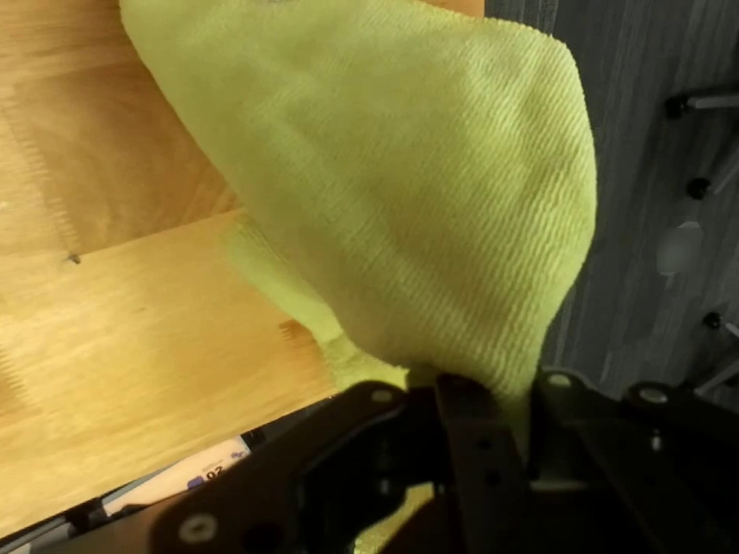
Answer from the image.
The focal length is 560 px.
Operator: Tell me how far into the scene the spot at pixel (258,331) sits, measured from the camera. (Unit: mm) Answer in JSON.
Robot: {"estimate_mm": 325}
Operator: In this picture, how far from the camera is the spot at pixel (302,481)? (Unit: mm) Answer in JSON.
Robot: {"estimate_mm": 94}
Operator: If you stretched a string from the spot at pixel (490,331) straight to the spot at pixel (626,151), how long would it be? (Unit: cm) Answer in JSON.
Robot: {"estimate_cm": 175.9}
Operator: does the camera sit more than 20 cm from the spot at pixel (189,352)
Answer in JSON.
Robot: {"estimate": true}
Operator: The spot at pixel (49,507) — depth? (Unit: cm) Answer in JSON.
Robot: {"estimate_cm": 31.4}
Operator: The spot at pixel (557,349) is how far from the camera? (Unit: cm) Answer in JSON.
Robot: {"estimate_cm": 197.8}
